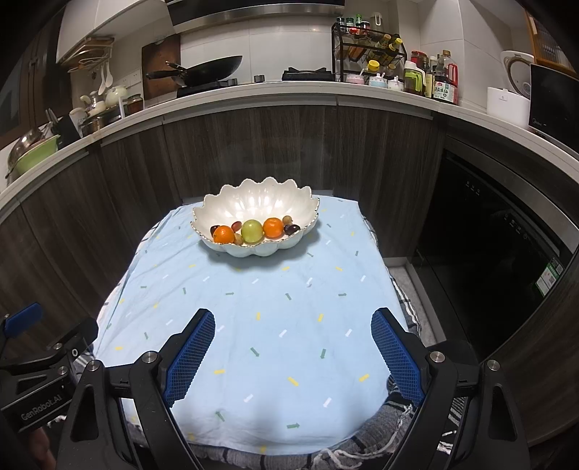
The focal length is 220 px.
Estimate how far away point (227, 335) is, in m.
0.311
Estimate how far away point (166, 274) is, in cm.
41.0
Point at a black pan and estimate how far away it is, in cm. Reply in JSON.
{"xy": [218, 69], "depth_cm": 65.2}
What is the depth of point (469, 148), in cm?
47.3
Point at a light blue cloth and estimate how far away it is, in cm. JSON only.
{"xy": [300, 307], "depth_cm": 35.0}
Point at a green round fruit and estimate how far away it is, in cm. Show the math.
Pixel: (252, 230)
Edge pixels: (241, 231), (263, 231)
Apparent span = 263 − 241 = 22 px
True span ≈ 4.6 cm
Depth = focal length × true span ÷ apparent span = 220 × 4.6 ÷ 22 = 46.0 cm
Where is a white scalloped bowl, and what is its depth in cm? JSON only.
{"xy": [260, 201], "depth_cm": 58.4}
